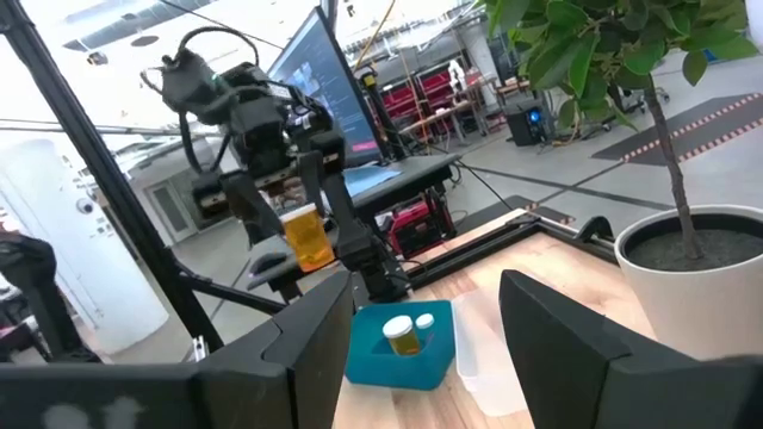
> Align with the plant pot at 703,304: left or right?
right
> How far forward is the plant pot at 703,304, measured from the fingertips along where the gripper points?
approximately 192 mm
